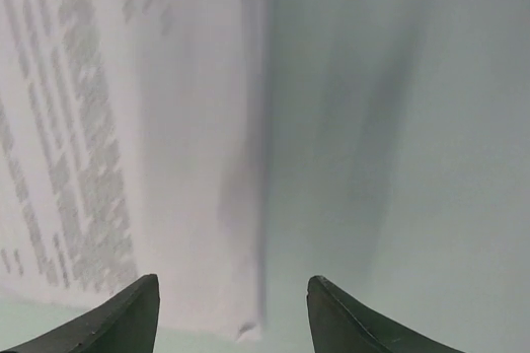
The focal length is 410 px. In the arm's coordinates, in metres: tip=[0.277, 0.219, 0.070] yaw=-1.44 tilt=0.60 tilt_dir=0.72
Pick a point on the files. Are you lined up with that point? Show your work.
Files: pixel (59, 135)
Spot straight below the gripper: (278, 224)
Error right in the image ~ -0.123 m
Error up in the image ~ 0.036 m
Image right, in the arm's axes = (cos(yaw), sin(yaw)) = (cos(-1.44), sin(-1.44)) = (0.130, -0.991)
Image up, in the arm's axes = (-sin(yaw), cos(yaw)) = (0.991, 0.130)
Move = error right * image right + error up * image up = -0.123 * (0.130, -0.991) + 0.036 * (0.991, 0.130) = (0.020, 0.127) m
New position = tip + move = (0.277, 0.219) + (0.020, 0.127) = (0.297, 0.346) m
Length of the move = sqrt(0.020**2 + 0.127**2) = 0.129 m
Lined up (within 0.02 m)? 0.129 >= 0.02, so no
